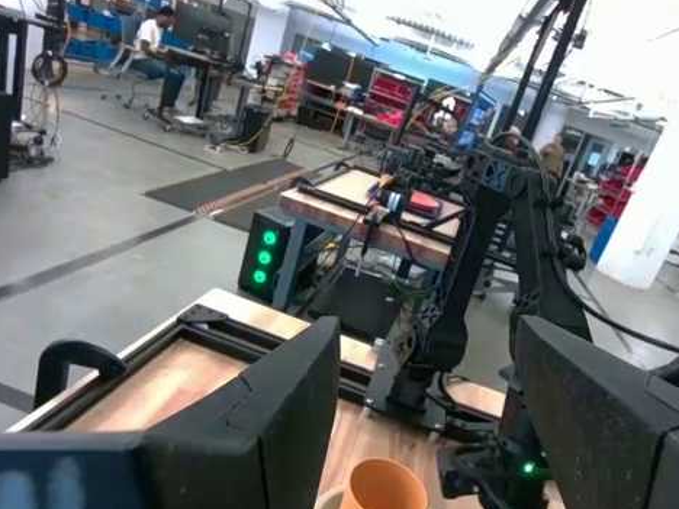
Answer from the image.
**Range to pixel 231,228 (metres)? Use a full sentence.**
The depth of pixel 231,228 is 3.48 m.

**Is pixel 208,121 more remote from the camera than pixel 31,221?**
Yes.

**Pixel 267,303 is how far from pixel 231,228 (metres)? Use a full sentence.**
Measured point to point, pixel 231,228 and pixel 267,303 are 1.06 m apart.

